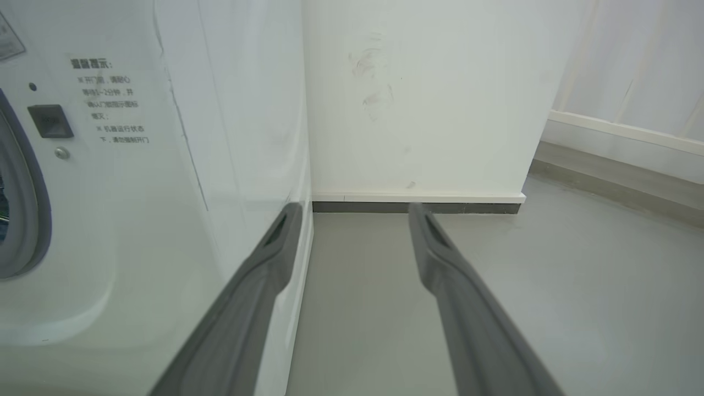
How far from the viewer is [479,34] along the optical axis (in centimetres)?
66.3

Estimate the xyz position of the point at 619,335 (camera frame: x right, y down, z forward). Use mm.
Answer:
(581, 303, 553)

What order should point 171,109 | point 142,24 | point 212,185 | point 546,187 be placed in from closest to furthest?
point 142,24
point 171,109
point 212,185
point 546,187

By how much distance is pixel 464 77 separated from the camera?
2.345 ft

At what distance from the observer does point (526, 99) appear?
29.06 inches

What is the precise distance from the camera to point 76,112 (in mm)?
148

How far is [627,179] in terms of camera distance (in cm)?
104.7

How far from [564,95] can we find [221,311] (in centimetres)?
157.4

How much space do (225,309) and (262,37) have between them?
1.080 ft

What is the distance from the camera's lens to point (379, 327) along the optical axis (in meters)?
0.575

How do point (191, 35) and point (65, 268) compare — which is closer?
point (191, 35)

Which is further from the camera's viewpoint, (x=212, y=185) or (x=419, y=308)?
(x=419, y=308)

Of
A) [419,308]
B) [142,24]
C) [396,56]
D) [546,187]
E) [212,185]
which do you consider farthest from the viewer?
[546,187]

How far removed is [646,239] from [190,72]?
1247 mm

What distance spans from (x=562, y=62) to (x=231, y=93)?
84.2 cm

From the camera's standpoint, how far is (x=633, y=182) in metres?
1.032

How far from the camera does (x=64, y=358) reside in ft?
0.992

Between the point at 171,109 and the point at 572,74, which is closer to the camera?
the point at 171,109

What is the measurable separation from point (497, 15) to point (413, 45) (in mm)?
208

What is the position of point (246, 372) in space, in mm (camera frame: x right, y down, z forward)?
(-24, 41, 62)

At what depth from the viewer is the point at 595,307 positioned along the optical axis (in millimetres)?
615

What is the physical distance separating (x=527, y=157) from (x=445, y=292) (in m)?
0.912

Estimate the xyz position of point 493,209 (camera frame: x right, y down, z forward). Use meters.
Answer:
(0.487, 0.047, 0.918)
